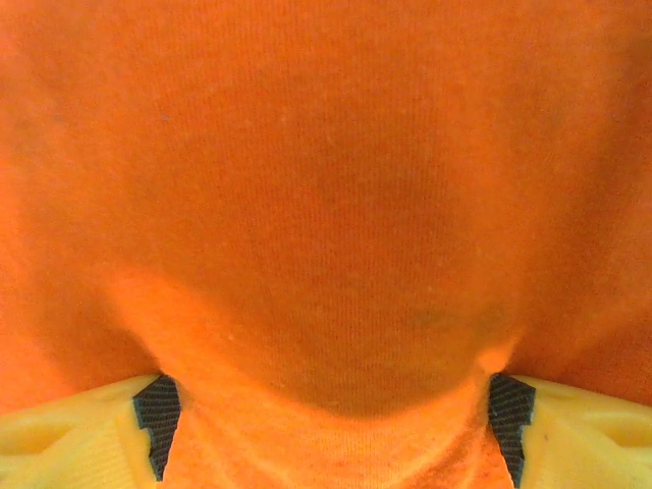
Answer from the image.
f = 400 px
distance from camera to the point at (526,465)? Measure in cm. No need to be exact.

It's about 8 centimeters away.

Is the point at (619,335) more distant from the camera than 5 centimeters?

Yes

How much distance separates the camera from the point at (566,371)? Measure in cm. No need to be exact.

Approximately 9 centimeters.

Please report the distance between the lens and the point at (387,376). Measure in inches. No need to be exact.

Looks like 4 inches.

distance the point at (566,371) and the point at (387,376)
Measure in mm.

Around 39 millimeters.

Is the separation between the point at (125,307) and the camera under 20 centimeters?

Yes

